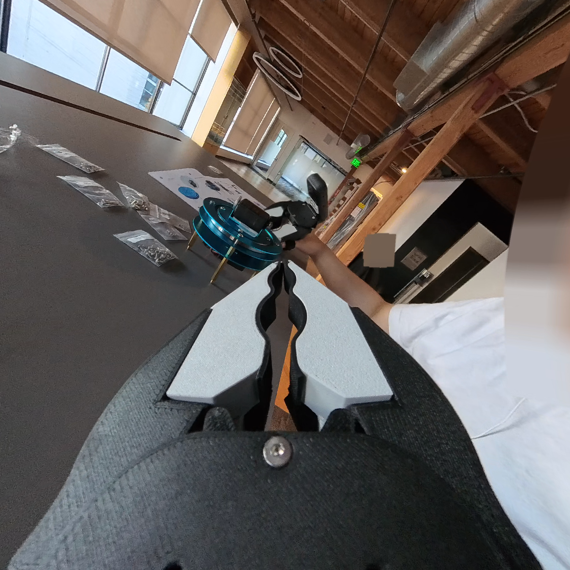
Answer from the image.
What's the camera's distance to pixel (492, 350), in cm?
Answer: 29.4 cm
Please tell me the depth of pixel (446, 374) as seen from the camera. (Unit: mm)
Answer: 314 mm
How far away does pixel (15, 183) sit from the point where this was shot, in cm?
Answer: 23.7 cm
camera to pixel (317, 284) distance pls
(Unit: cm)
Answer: 11.0 cm
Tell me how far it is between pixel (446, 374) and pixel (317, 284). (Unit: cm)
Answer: 30.7 cm
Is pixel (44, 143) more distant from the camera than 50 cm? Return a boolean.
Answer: false
